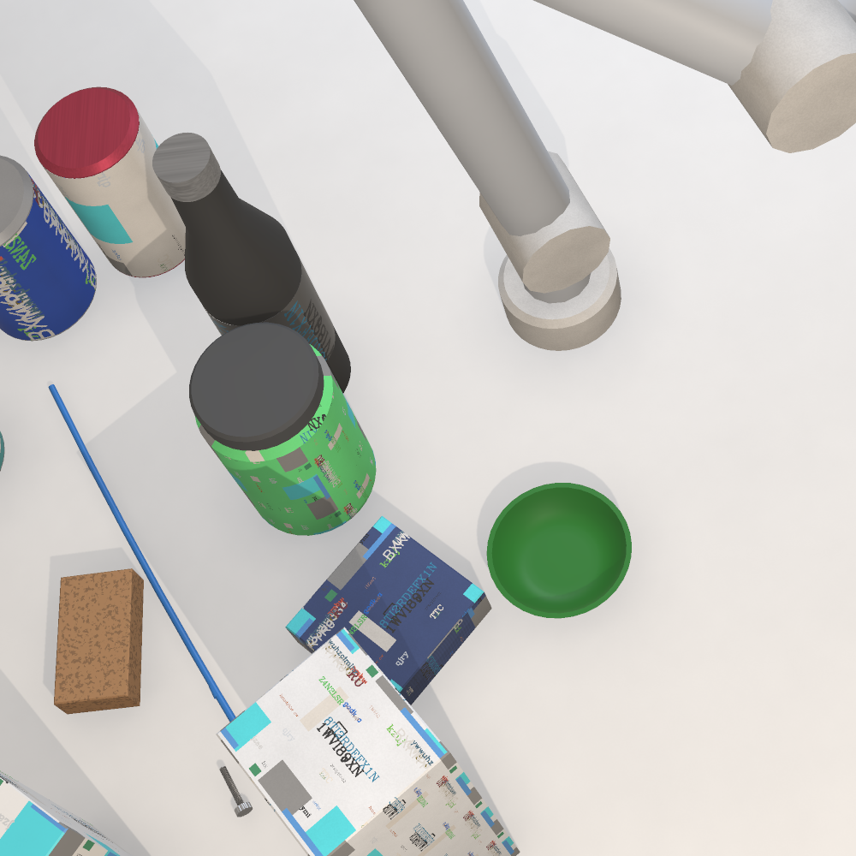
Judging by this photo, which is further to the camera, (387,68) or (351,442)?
(387,68)

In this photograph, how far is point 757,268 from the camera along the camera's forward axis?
3.206 ft

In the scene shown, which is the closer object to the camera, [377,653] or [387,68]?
[377,653]

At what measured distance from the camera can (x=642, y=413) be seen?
950 millimetres

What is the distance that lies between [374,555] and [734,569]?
0.199m

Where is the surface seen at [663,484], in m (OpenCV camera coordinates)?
(0.134, 0.032, 0.928)

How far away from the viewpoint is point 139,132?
3.173ft

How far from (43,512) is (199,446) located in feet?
0.342

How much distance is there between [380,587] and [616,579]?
13.0 centimetres

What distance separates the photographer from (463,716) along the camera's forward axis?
891 millimetres

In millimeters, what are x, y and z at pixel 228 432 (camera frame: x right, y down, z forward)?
(-104, 2, 849)

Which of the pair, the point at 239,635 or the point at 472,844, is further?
the point at 239,635

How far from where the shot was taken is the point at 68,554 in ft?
3.229

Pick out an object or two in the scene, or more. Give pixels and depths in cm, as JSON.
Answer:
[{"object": "can", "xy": [112, 180], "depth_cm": 96.7}, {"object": "box", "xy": [99, 642], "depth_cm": 93.1}]

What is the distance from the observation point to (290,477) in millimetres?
881

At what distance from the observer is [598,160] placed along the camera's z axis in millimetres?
1034

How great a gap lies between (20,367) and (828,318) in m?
0.508

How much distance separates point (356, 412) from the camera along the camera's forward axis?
988 millimetres
